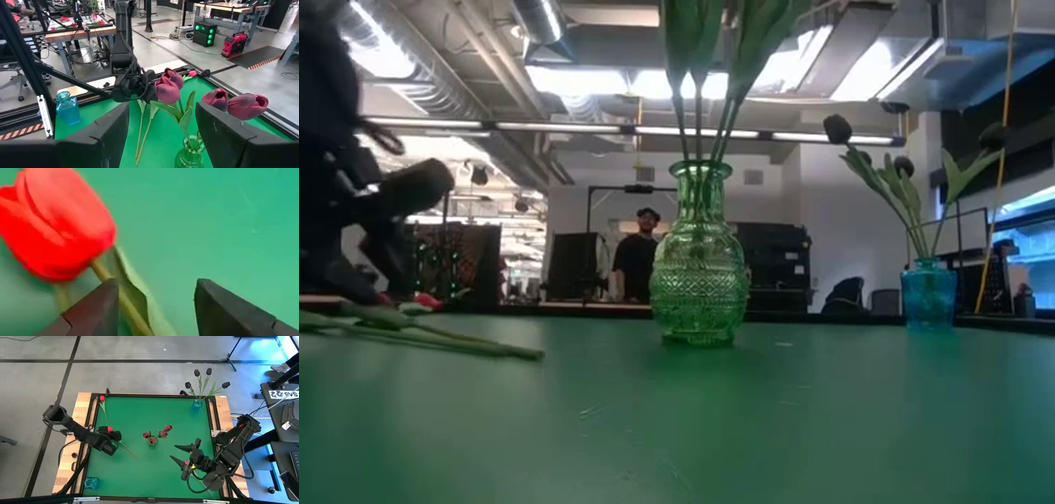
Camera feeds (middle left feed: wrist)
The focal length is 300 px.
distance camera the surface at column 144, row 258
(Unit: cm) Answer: Maybe 13.9 centimeters.
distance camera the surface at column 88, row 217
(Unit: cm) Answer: Maybe 11.5 centimeters.
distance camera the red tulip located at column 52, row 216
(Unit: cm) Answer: Maybe 10.9 centimeters.
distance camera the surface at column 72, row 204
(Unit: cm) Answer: Maybe 11.4 centimeters.
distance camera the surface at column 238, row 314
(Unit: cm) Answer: Maybe 7.7 centimeters.
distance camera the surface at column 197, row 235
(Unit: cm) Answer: Maybe 15.5 centimeters.
